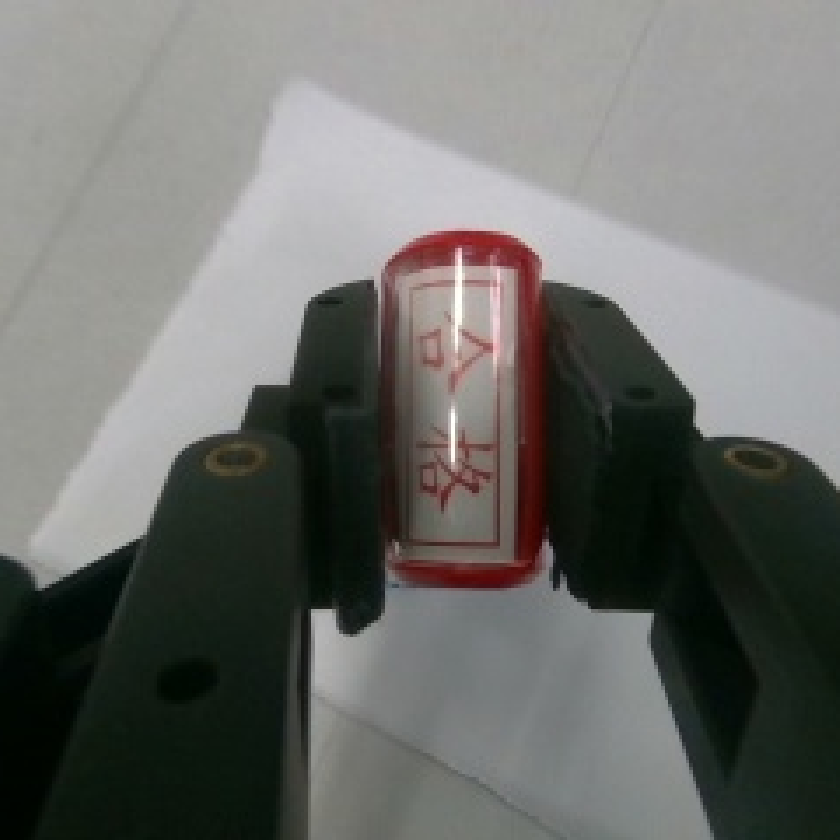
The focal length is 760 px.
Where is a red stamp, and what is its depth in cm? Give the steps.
Position in the image: (463, 411)
Opposite edges: (462, 232), (462, 586)
Span in the image = 586 - 232 = 354 px
True span ≈ 4.8 cm
Depth = focal length × true span / span in the image = 760 × 4.8 / 354 = 10.3 cm
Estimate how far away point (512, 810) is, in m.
0.134
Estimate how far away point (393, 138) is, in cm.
15.7
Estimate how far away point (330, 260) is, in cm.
15.2
